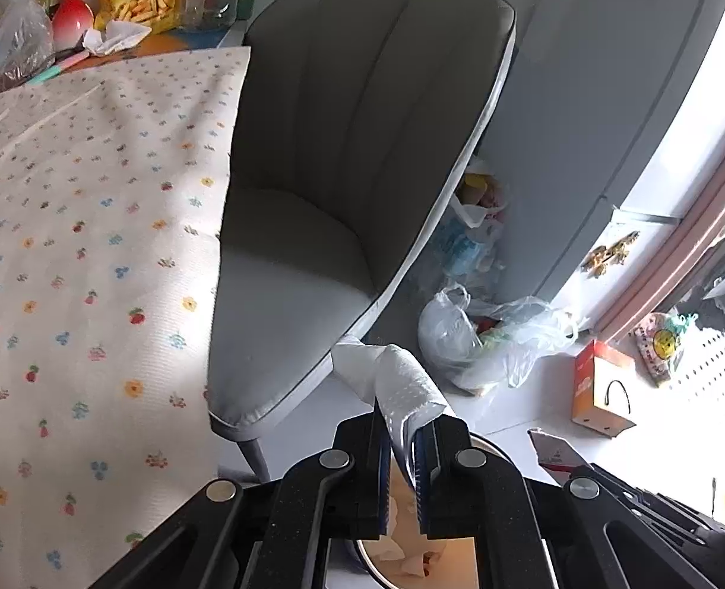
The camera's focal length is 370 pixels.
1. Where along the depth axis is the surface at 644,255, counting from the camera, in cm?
83.9 cm.
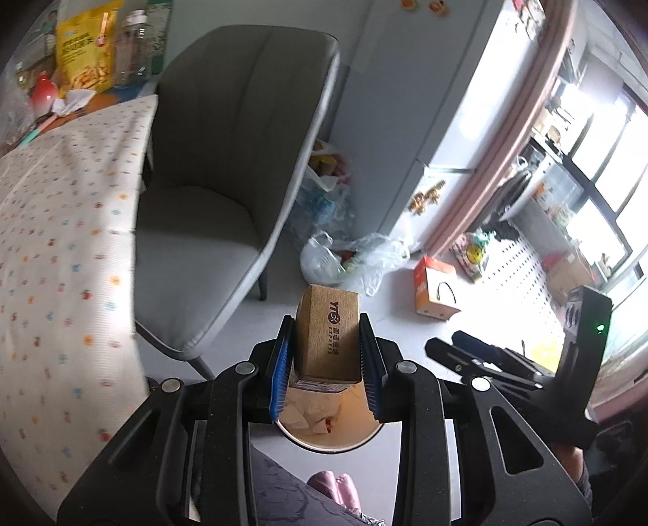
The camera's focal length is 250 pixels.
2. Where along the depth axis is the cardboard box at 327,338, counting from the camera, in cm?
10.2 cm.
